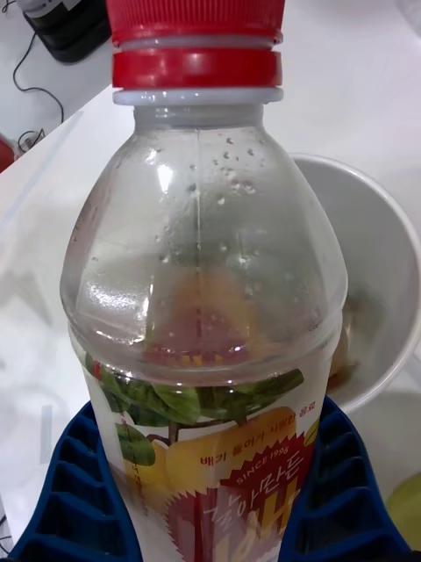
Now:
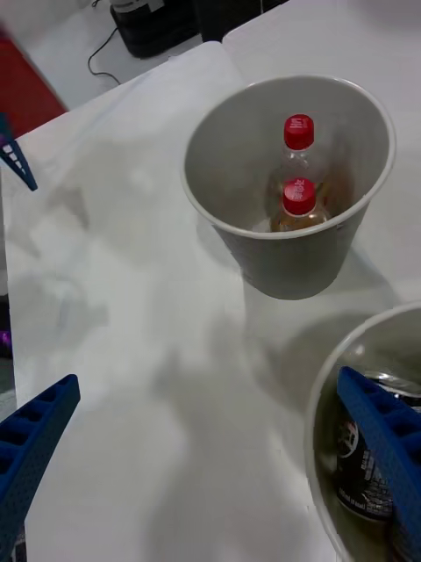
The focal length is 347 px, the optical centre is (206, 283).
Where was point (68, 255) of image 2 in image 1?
[37, 360]
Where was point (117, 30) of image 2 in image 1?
[36, 35]
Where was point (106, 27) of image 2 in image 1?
[24, 33]
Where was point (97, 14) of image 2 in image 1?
[10, 20]
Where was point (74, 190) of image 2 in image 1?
[26, 277]
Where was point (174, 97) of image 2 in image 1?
[114, 141]
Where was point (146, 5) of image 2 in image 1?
[61, 4]
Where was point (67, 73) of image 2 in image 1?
out of view
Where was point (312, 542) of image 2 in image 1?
out of view
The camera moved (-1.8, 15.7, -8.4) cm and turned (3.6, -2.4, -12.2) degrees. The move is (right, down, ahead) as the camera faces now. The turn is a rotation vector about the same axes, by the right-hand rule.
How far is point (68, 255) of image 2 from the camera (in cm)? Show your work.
Match in image 1: (37, 360)
Lens distortion: small
Without the rotation = (37, 360) rotated by (-3.6, 2.4, 12.2) degrees = (38, 345)
Shift in y = 345 − 255 = 90 px
Pixels from centre = 345 − 283 = 62 px
Depth = (focal length × move down − pixels from centre × move ahead) ÷ shift = (347 × 15.7 − 62 × (-8.4)) ÷ 90 = (5447.9 − (-520.8)) ÷ 90 = 5968.7 ÷ 90 = 66.3 cm
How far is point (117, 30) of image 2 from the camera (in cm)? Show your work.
Match in image 1: (36, 35)
Lens distortion: too large to triangulate
Depth ≈ 241.2 cm
